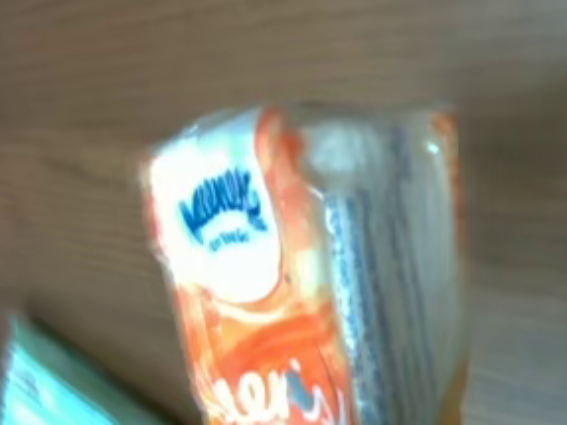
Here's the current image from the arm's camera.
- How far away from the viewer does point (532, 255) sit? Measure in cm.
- 19.8 cm
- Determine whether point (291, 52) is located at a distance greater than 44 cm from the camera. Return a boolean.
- false
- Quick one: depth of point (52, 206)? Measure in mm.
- 306 mm
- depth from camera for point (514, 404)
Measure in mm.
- 212 mm
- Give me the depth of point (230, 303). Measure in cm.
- 10.1 cm
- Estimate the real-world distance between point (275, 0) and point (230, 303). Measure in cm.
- 15.1 cm
